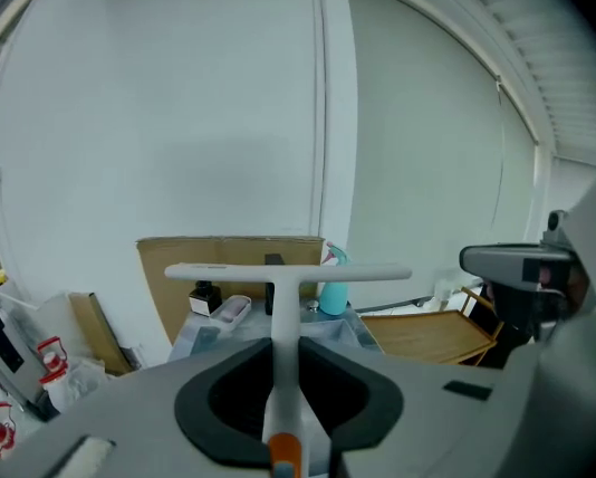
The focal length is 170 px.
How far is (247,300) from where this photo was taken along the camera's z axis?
457mm

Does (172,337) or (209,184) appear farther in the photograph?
(172,337)

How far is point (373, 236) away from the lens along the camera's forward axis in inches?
32.89

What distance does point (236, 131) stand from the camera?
1.351 ft

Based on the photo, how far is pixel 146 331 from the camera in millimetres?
491

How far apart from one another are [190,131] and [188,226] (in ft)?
0.91

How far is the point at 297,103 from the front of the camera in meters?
0.43

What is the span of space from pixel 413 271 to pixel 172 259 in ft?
4.16

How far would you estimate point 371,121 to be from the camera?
671 millimetres

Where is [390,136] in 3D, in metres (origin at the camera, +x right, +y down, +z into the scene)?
(0.439, -0.487, 0.704)

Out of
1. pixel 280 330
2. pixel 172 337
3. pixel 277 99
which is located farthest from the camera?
pixel 172 337

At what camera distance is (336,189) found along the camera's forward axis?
19.70 inches

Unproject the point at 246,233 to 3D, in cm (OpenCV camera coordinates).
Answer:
(-15.5, -1.7, 49.2)

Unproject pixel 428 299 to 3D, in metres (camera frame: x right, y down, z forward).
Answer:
(1.017, 0.443, 1.096)

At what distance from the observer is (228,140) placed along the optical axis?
41.4cm

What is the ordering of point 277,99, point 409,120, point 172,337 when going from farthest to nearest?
1. point 409,120
2. point 172,337
3. point 277,99

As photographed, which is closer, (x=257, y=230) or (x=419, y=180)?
(x=257, y=230)

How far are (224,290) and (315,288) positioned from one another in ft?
0.97

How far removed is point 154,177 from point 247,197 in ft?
0.94

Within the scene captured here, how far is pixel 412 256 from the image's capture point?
0.93 m

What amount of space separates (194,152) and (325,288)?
537 millimetres

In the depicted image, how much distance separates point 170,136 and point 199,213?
24.4 cm
